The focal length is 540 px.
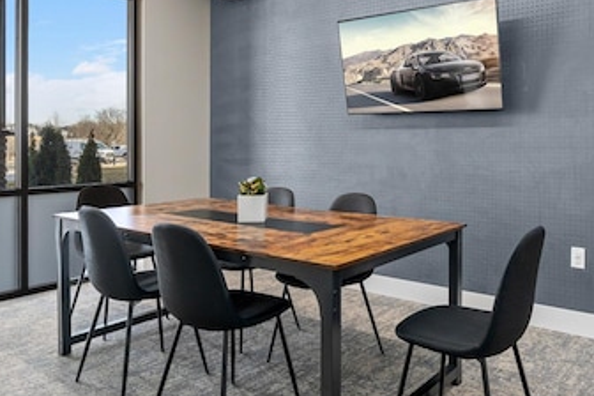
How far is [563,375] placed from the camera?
273 centimetres

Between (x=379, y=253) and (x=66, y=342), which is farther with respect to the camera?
(x=66, y=342)

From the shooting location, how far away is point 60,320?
3.31 meters

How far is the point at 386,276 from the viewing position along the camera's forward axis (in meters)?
4.32

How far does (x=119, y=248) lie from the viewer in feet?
8.70

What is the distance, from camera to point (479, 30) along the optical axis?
3330 millimetres

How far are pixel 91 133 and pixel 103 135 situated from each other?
4.4 inches

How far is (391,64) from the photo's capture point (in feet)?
12.8

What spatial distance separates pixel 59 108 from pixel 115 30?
0.88m

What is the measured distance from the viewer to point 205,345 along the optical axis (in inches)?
133

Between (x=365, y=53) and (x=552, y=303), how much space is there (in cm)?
221

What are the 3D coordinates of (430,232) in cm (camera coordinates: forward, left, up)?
(246, -62, -16)

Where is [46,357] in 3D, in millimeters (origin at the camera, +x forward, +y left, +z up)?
(3334, 1366, -873)

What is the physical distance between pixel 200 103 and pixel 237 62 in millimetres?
598

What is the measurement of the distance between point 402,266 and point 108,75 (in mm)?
3117

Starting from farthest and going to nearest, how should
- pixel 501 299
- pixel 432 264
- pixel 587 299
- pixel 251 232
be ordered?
pixel 432 264
pixel 587 299
pixel 251 232
pixel 501 299

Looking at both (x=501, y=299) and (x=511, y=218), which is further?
(x=511, y=218)

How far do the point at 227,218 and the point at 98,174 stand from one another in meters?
2.42

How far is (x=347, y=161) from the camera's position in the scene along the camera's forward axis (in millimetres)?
4512

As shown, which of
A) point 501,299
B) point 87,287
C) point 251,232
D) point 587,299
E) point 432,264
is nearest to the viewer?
point 501,299

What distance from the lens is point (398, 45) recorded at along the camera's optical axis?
12.5ft

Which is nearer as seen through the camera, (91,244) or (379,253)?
(379,253)

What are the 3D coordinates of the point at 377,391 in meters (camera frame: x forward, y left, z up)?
(2.68, -0.40, -0.93)
